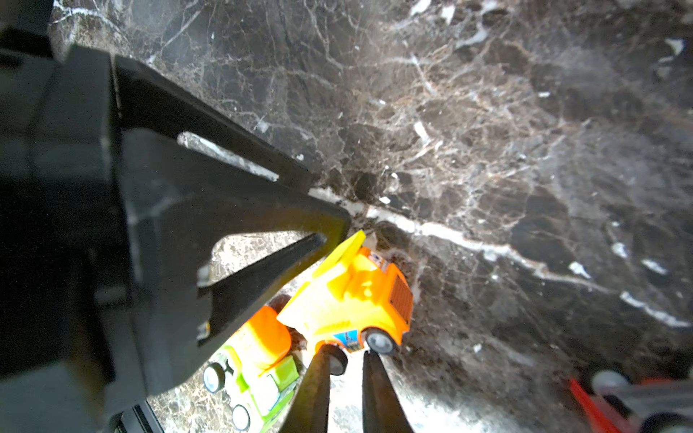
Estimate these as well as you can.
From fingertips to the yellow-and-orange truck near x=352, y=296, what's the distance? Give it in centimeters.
roughly 2.8 centimeters

